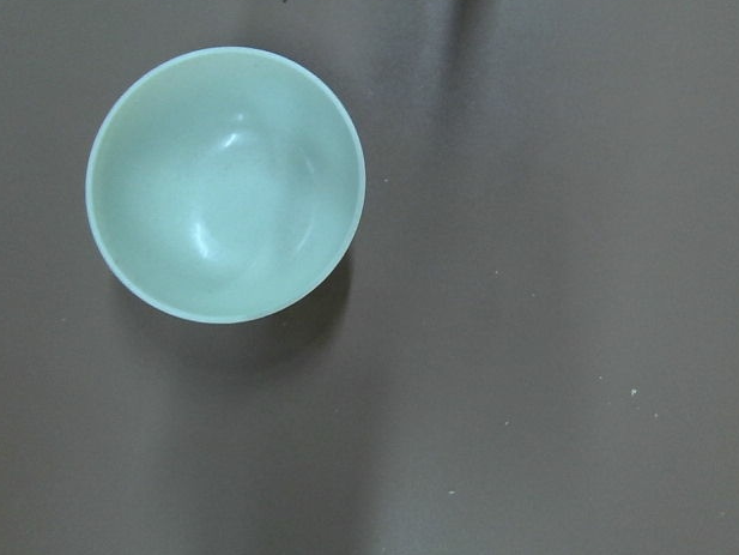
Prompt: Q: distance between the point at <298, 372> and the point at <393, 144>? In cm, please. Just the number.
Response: 14.3

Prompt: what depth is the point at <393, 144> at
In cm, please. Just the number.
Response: 32.4

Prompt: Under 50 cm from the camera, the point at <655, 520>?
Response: Yep.

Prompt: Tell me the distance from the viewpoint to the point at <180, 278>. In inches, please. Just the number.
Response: 11.7

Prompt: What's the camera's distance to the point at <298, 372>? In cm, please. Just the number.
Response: 31.4

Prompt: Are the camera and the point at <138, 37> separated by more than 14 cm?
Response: Yep.

